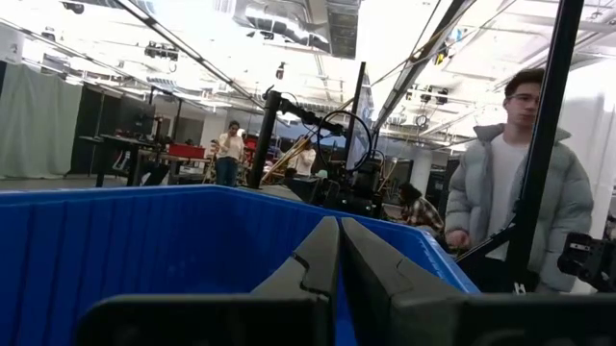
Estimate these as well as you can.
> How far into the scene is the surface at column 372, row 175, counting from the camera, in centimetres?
71.3 centimetres
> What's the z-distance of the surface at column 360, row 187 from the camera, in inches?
27.4 inches
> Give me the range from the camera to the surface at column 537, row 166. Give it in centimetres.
58.8 centimetres
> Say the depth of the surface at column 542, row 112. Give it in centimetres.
56.7 centimetres
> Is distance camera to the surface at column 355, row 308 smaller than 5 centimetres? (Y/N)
N
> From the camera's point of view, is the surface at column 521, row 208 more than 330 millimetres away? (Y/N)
Y
